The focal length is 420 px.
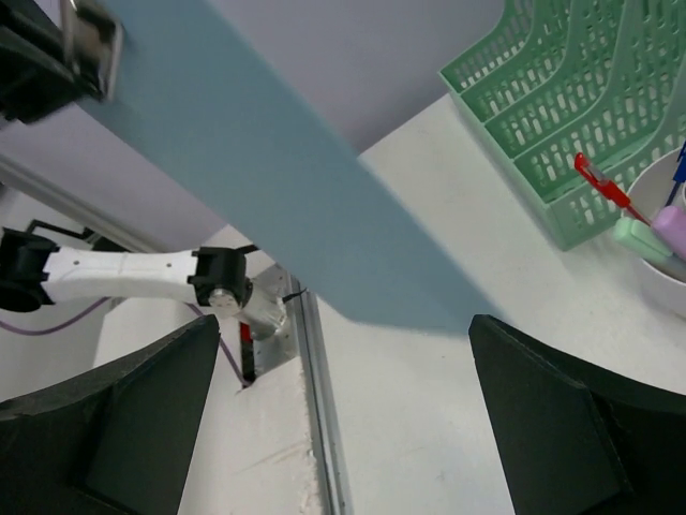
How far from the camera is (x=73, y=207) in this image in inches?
31.80

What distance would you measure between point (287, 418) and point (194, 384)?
50.3cm

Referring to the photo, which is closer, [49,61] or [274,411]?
[49,61]

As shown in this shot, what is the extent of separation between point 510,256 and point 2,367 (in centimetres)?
244.0

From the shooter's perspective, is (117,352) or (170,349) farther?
(117,352)

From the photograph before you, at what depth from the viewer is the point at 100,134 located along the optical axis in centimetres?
73.7

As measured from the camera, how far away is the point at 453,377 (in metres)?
0.485

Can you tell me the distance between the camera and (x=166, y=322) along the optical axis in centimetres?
90.2

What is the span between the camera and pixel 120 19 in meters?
0.240

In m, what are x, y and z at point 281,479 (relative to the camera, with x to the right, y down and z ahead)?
(-0.088, 0.286, 0.549)

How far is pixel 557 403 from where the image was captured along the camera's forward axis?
87mm

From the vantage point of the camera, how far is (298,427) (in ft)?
1.880

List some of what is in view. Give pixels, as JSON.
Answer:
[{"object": "blue clipboard", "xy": [268, 181]}]

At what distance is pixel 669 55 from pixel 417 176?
0.345 m

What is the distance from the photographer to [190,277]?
0.575m

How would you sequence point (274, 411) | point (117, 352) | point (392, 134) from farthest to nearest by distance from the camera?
point (117, 352) > point (392, 134) > point (274, 411)

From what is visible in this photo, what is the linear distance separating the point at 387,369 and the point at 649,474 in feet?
1.615

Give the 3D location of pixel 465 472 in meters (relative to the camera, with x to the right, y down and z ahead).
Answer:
(0.120, 0.217, 0.428)
